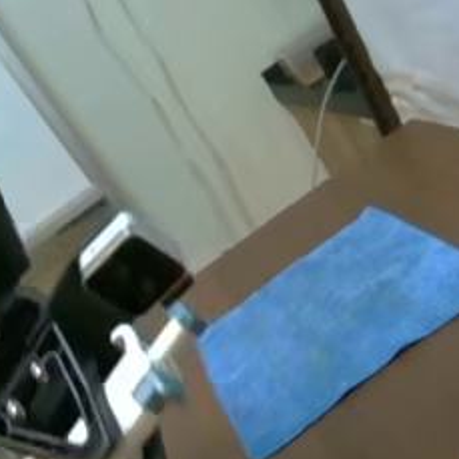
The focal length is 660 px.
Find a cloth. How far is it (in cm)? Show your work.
Position in the image: (381, 285)
Edges: (222, 404), (440, 240)
Size in pixels = √((440 - 222)² + (404 - 240)²) = 273 px
Real size ≈ 30.8 cm
Depth = focal length · real size / size in pixels = 660 · 30.8 / 273 = 74.5 cm
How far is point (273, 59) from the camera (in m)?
1.701
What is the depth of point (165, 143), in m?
1.690
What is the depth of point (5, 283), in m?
0.392
